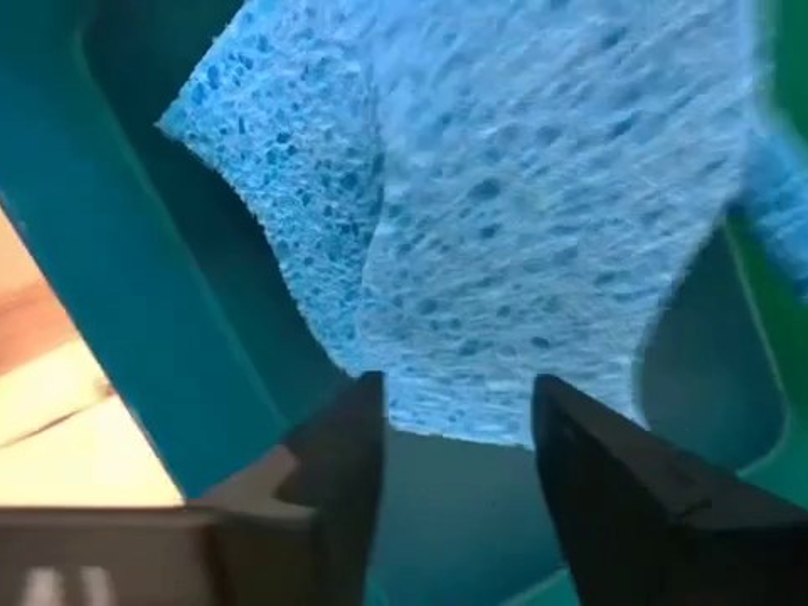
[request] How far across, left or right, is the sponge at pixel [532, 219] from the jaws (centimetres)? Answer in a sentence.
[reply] With respect to the gripper tips, the lateral displacement of the sponge at pixel [532, 219] is 1.3 cm to the right.
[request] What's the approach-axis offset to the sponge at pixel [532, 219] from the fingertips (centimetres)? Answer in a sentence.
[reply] The approach-axis offset between the TCP and the sponge at pixel [532, 219] is 1.3 cm.
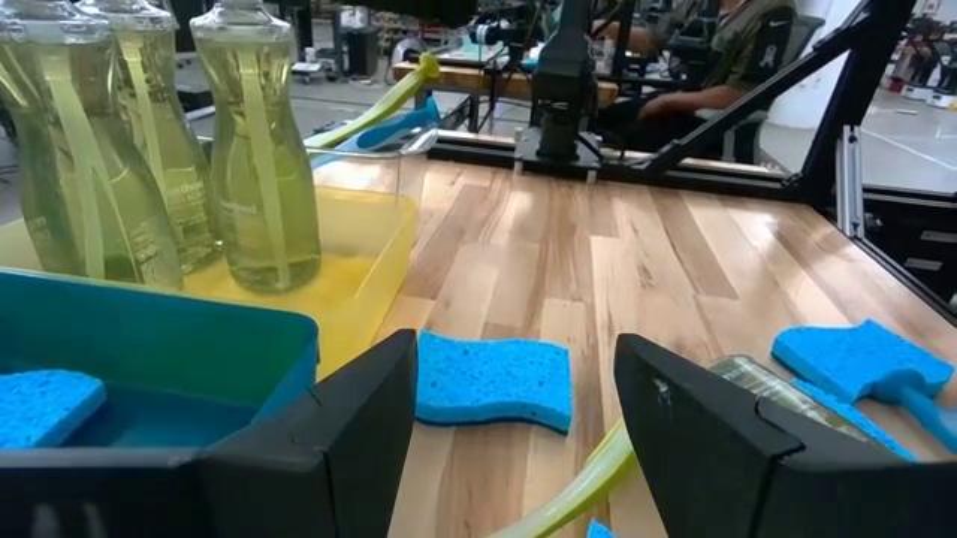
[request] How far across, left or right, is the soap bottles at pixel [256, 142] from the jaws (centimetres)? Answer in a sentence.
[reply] With respect to the gripper tips, the lateral displacement of the soap bottles at pixel [256, 142] is 18.2 cm to the left.
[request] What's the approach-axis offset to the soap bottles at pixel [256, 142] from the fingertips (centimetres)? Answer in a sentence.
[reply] The approach-axis offset between the TCP and the soap bottles at pixel [256, 142] is 28.1 cm.
